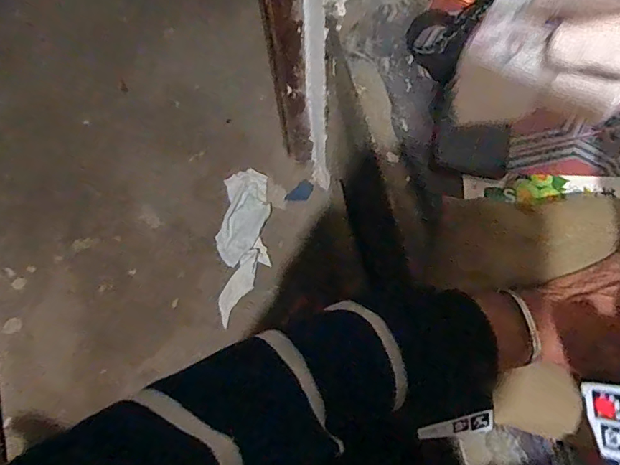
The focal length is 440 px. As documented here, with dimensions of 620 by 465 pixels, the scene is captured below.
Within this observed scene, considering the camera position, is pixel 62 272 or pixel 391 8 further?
pixel 62 272

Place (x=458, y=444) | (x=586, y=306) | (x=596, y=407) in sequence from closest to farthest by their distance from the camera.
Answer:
(x=596, y=407) → (x=586, y=306) → (x=458, y=444)

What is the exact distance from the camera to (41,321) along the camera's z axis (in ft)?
3.378

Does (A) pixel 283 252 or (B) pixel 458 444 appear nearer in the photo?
(B) pixel 458 444

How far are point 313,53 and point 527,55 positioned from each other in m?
0.416

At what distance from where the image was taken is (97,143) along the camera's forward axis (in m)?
1.155

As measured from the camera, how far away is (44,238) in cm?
107.1

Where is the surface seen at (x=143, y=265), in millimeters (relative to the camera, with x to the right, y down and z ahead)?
(-401, 78, 1065)

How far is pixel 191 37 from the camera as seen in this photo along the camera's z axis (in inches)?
47.35

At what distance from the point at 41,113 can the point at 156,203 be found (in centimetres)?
38.1

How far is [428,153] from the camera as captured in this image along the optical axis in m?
0.454

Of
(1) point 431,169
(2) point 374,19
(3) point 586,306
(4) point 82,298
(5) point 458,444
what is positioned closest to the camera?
(3) point 586,306

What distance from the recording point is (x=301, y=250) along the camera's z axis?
1060mm

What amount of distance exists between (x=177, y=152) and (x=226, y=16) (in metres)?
0.420

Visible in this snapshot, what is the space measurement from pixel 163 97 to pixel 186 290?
52.5 centimetres

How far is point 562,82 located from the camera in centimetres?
33.9

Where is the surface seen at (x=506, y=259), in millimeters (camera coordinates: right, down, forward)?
(172, 24, 388)

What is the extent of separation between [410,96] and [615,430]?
350mm

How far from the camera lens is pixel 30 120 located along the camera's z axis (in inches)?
44.22

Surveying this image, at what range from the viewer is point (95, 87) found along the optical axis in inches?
46.02

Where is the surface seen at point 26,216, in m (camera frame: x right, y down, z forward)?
(-0.689, -0.039, 1.078)

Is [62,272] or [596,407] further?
[62,272]

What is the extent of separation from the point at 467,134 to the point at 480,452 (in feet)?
0.986
